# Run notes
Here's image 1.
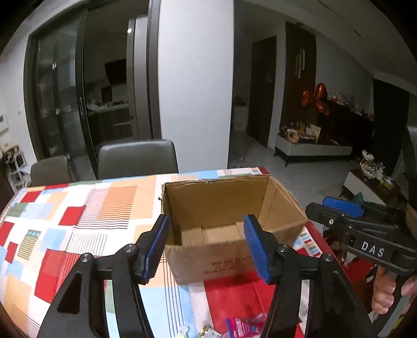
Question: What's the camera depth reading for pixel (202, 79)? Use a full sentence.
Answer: The depth at pixel (202, 79) is 109 centimeters.

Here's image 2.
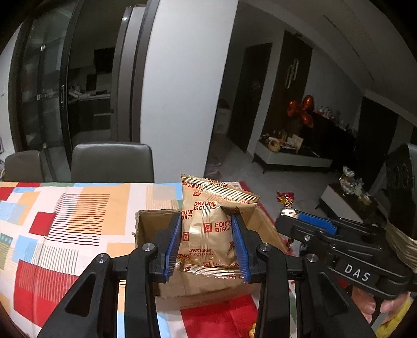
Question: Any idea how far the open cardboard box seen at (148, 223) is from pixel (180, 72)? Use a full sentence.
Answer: Pixel (180, 72) lies at a distance from the open cardboard box seen at (148, 223) of about 112 centimeters.

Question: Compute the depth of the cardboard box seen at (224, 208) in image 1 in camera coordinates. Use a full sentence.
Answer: The depth of the cardboard box seen at (224, 208) in image 1 is 36 centimeters.

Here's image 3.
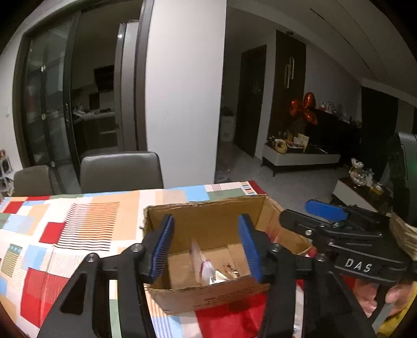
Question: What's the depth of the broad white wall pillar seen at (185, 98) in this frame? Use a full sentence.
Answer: The depth of the broad white wall pillar seen at (185, 98) is 112 centimeters.

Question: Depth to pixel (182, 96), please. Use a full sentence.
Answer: The estimated depth of pixel (182, 96) from the camera is 111 centimeters.

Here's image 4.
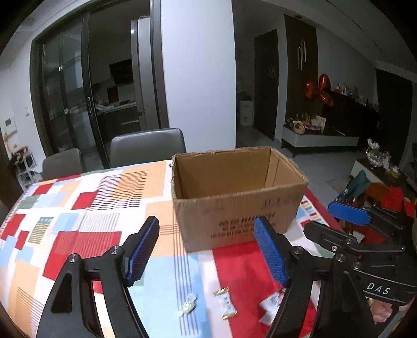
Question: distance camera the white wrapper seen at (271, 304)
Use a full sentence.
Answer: Relative to the camera, the white wrapper seen at (271, 304) sits at a depth of 19 centimeters.

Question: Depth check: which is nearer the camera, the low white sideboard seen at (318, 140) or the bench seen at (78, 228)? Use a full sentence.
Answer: The nearer to the camera, of the low white sideboard seen at (318, 140) and the bench seen at (78, 228), is the bench.

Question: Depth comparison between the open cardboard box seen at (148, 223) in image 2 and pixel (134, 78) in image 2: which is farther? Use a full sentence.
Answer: Of the open cardboard box seen at (148, 223) in image 2 and pixel (134, 78) in image 2, the more remote from the camera is pixel (134, 78) in image 2.

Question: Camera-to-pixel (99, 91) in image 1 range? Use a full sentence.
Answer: In camera coordinates, pixel (99, 91) in image 1 has a depth of 266 centimeters.

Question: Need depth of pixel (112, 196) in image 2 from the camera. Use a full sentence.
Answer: In camera coordinates, pixel (112, 196) in image 2 has a depth of 46 centimeters.

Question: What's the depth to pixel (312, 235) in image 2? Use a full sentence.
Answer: The camera sees pixel (312, 235) in image 2 at a depth of 10 centimeters.

